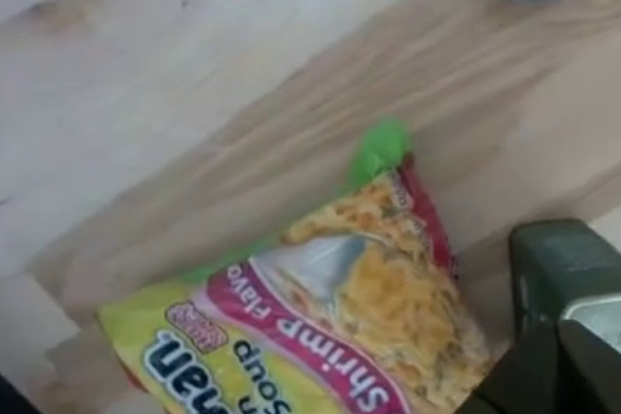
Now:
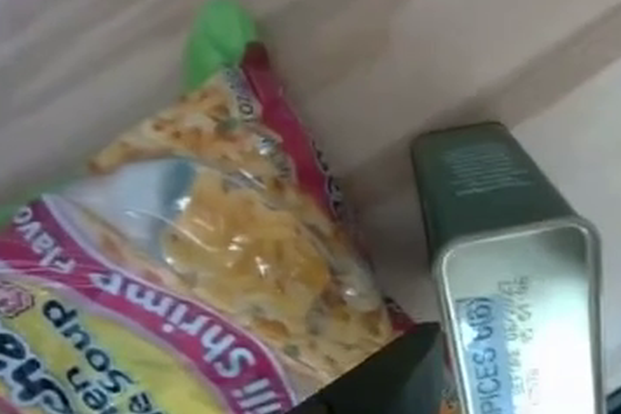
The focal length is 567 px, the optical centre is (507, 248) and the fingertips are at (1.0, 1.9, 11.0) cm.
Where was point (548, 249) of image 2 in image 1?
out of view
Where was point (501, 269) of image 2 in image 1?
[607, 325]
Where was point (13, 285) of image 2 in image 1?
[215, 326]
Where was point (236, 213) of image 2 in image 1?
[391, 279]
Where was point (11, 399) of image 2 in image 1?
out of view
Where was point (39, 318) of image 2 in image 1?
[228, 354]
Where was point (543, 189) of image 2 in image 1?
out of view
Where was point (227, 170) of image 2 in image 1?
[389, 246]
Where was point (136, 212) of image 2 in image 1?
[319, 274]
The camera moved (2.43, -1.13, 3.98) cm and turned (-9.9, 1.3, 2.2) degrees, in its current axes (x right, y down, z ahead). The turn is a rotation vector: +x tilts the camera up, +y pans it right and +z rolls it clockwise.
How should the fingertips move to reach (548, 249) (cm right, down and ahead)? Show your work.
Same point in image 1: out of view, so can't triangulate
Depth ≈ 11.3 cm
Right of the camera = (x − centre x) × depth ÷ focal length = (548 − 507) × 11.3 ÷ 567 = 0.8 cm
Down from the camera = (y − centre y) × depth ÷ focal length = (249 − 248) × 11.3 ÷ 567 = 0.0 cm
From the fingertips = (right, down, depth) − fingertips = (0.8, 0.0, 11.3) − (1.0, 1.9, 11.0) = (-0.2, -1.9, 0.3) cm
Between the fingers? maybe
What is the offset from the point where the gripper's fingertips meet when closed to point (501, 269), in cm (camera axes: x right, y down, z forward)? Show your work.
Same point in image 1: (607, 325)
Lens distortion: small
Without the rotation = (607, 325) rotated by (9.9, -1.3, -2.2) degrees = (594, 223)
Shift in x = 594 − 501 = 93 px
Pixels from centre = 594 − 507 = 87 px
Depth = (focal length × move right − pixels from centre × move ahead) ÷ shift = (567 × 2.43 − 87 × 3.98) ÷ 93 = (1377.81 − 346.26) ÷ 93 = 1031.55 ÷ 93 = 11.1 cm
Right of the camera = (x − centre x) × depth ÷ focal length = (501 − 507) × 11.1 ÷ 567 = -0.1 cm
Down from the camera = (y − centre y) × depth ÷ focal length = (269 − 248) × 11.1 ÷ 567 = 0.4 cm
From the fingertips = (right, down, depth) − fingertips = (-0.1, 0.4, 11.1) − (1.0, 1.9, 11.0) = (-1.1, -1.5, 0.1) cm
Between the fingers? maybe
